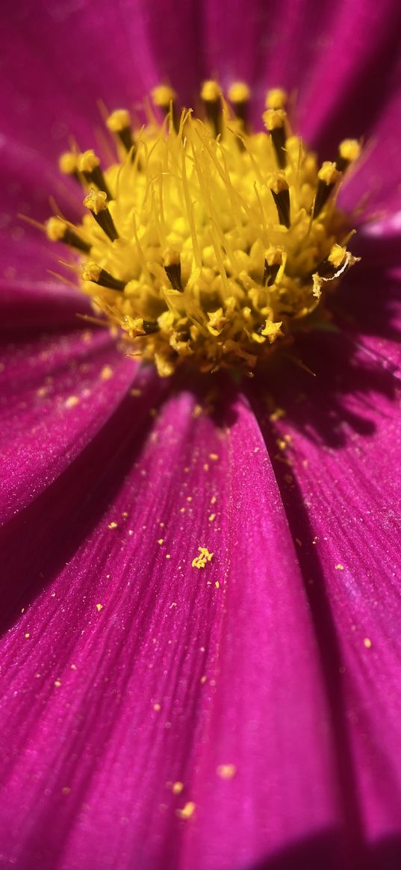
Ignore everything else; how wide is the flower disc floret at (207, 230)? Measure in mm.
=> approximately 12 mm
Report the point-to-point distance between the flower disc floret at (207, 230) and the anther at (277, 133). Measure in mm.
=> approximately 5 mm
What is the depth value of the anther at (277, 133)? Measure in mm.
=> approximately 53 mm
